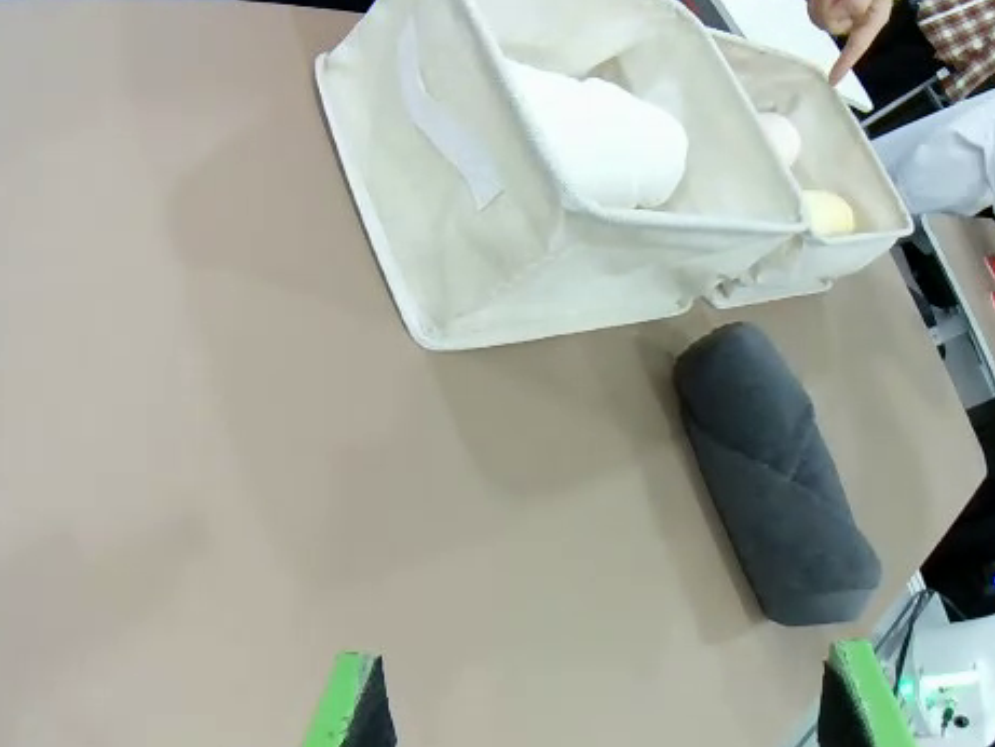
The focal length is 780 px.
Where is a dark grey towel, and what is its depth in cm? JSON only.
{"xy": [773, 471], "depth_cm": 51.3}
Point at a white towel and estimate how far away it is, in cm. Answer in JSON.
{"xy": [607, 132], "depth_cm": 49.8}
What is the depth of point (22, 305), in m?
0.275
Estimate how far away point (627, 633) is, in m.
0.458
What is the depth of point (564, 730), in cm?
40.0
